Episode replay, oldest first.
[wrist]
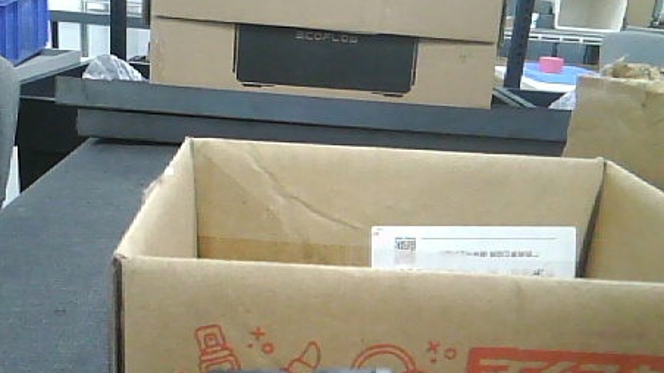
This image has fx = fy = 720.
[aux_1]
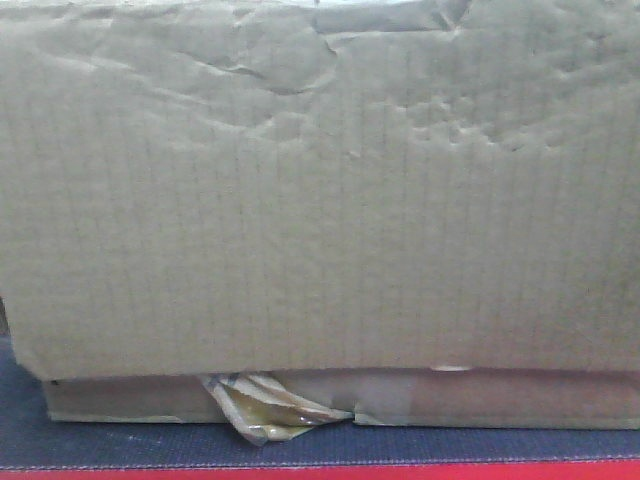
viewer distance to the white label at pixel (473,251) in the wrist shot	14.1 in.
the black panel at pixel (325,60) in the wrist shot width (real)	2.9 in.
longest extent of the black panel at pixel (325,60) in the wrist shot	9.5 in.
